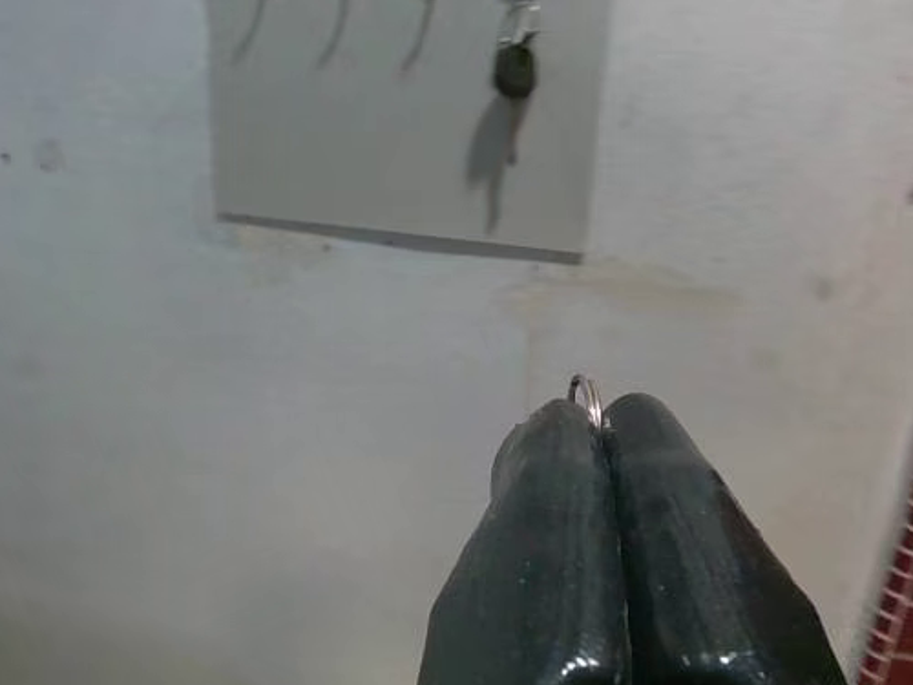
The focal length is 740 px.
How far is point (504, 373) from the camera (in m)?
0.585
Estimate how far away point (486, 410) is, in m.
0.597
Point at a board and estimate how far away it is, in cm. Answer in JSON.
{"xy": [402, 121], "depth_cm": 52.3}
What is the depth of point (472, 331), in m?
0.575
